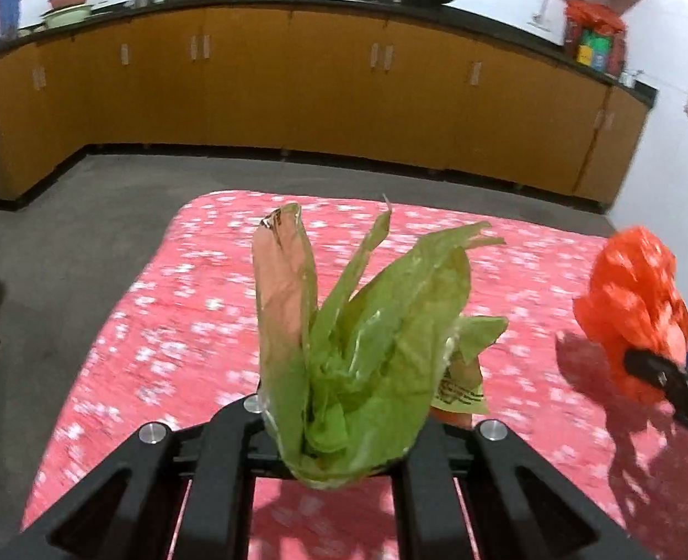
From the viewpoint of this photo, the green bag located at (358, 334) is 7.7 cm away.
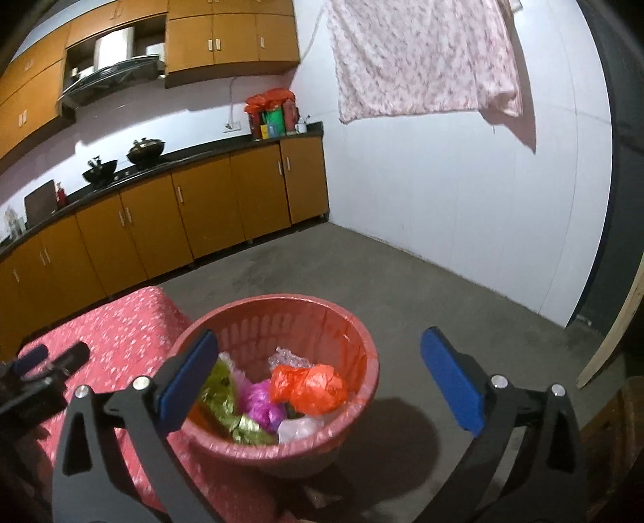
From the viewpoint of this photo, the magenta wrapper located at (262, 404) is 29.8 cm away.
